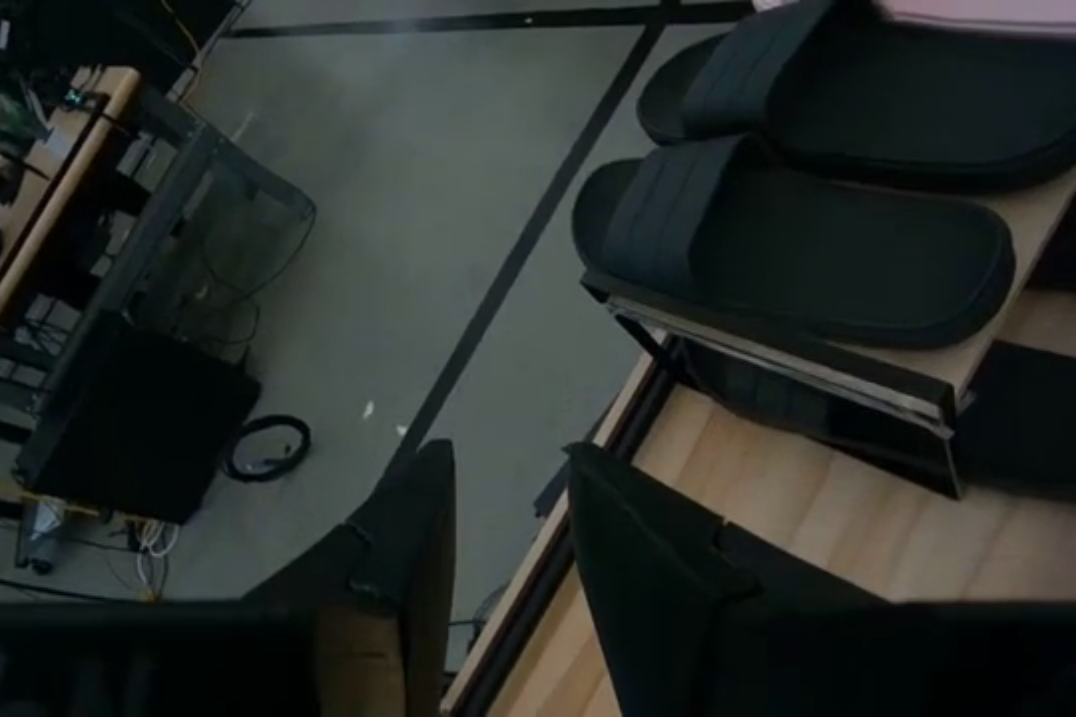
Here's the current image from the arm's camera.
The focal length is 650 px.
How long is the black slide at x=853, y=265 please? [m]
0.240 metres end to end.
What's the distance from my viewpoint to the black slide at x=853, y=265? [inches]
That's 12.4 inches.
